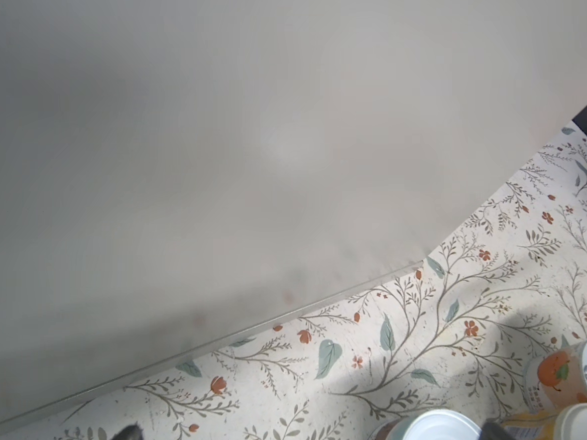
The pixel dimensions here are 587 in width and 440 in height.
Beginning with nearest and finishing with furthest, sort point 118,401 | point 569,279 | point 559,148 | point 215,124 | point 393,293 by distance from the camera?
point 215,124 < point 118,401 < point 393,293 < point 569,279 < point 559,148

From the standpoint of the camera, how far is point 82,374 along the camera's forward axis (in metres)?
0.191

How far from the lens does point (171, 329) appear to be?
0.192 metres

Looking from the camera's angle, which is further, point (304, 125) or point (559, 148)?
point (559, 148)

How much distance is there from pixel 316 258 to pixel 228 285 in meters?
0.052

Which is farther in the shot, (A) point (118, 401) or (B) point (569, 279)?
(B) point (569, 279)

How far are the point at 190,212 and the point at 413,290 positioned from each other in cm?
27.1

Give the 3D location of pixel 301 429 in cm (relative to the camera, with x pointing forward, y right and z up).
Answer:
(24.2, 0.7, -14.9)

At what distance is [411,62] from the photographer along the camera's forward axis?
9.8 cm

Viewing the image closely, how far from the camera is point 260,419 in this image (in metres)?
0.241

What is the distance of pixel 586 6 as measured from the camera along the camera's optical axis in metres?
0.111

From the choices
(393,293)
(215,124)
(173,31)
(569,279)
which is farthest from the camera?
(569,279)

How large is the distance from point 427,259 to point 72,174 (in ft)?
1.089

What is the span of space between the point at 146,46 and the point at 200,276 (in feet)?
0.338

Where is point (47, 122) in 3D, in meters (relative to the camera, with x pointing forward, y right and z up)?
(0.070, -0.048, 0.017)

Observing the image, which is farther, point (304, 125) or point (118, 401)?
point (118, 401)

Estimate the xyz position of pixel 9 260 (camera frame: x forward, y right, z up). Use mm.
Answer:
(96, -78, -11)

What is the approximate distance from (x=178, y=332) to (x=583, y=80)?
0.240m

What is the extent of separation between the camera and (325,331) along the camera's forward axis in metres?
0.286

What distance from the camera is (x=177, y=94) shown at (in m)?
0.076

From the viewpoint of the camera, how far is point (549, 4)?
0.103 meters

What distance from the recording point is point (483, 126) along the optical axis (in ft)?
0.480

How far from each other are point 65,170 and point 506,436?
124 millimetres
